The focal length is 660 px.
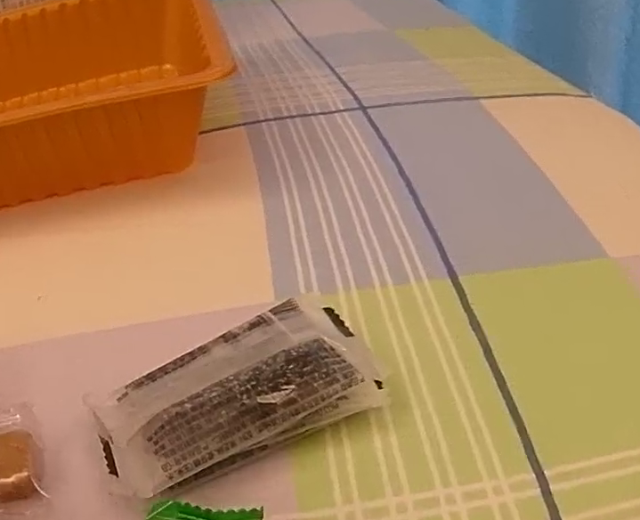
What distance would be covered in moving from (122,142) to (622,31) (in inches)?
27.04

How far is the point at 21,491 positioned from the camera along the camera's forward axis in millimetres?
175

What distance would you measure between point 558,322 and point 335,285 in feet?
0.29

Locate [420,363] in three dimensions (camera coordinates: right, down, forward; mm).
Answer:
(35, 34, 225)

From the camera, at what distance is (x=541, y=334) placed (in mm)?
235

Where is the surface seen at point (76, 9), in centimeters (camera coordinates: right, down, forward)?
(-16.6, -18.9, 43.8)

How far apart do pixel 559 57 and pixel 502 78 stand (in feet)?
1.46

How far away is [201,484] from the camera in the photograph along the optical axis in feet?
0.60

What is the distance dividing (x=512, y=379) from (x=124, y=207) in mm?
205

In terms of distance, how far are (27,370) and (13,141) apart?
0.425 ft

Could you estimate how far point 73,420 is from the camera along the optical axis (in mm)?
207

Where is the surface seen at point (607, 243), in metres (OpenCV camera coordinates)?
(0.130, -0.012, 0.282)

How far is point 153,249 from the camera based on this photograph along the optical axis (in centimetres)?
29.2

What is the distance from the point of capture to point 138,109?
30.7 cm

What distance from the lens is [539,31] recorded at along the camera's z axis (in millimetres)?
823

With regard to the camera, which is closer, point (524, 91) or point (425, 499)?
point (425, 499)

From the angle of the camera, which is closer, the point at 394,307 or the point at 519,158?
the point at 394,307

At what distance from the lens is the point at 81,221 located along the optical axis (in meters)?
0.32

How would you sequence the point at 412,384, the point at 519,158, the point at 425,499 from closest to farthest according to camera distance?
the point at 425,499
the point at 412,384
the point at 519,158

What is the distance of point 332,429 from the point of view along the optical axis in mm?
201

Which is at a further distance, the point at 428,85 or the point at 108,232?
the point at 428,85

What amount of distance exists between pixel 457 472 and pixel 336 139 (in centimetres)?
23.0

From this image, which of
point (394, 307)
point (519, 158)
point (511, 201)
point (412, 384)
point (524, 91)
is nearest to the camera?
point (412, 384)
